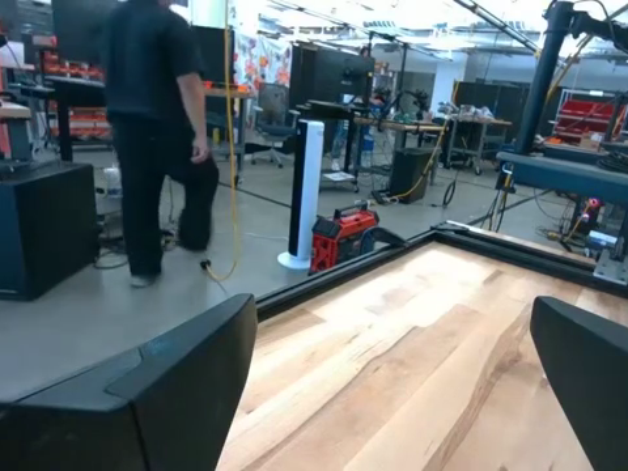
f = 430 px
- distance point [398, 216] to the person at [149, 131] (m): 2.28
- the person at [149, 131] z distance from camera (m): 1.97
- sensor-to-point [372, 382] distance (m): 0.39
